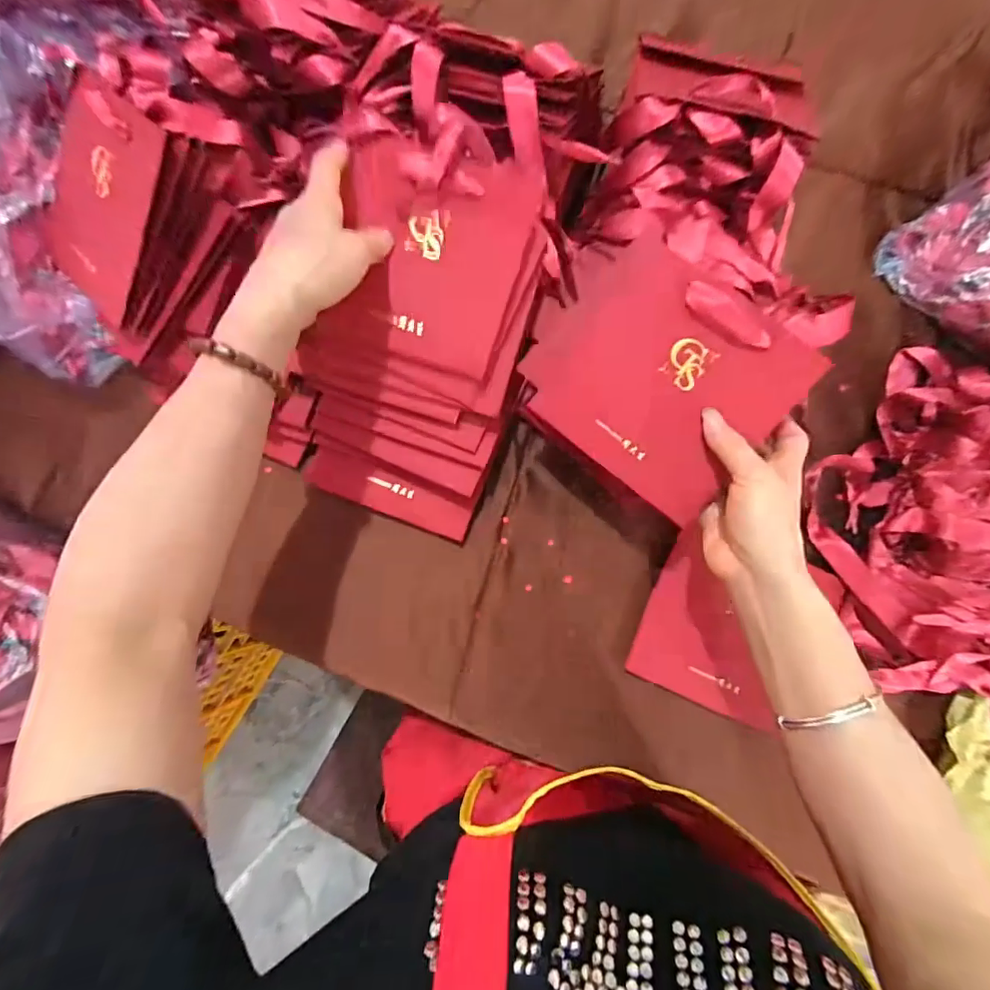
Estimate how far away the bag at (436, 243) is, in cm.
35.2
